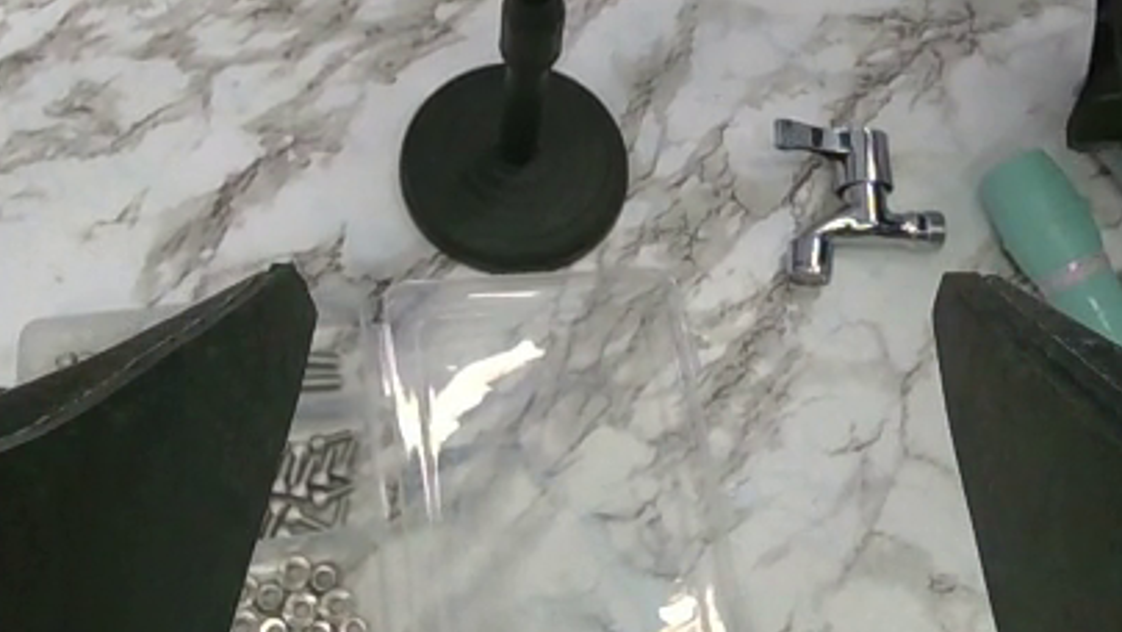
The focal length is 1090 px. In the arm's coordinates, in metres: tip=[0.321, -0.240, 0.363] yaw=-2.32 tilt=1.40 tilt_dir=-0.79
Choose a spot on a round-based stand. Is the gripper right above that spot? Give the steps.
Round-based stand: pixel (491, 214)
Spot straight below the gripper: (500, 622)
Gap right in the picture ≈ -0.018 m
Gap up in the picture ≈ 0.175 m
Picture right, in the arm's axes = (cos(yaw), sin(yaw)) = (cos(-2.32), sin(-2.32)) = (-0.681, -0.732)
Picture up, in the arm's axes = (-sin(yaw), cos(yaw)) = (0.732, -0.681)
Move = gap right · picture right + gap up · picture up = -0.018 · (-0.681, -0.732) + 0.175 · (0.732, -0.681) = (0.140, -0.106) m
Target = tip + move = (0.321, -0.240) + (0.140, -0.106) = (0.461, -0.346) m
Distance to move = √(0.140² + (-0.106)²) = 0.176 m
Lined up (within 0.02 m)? 0.176 ≥ 0.02, so no
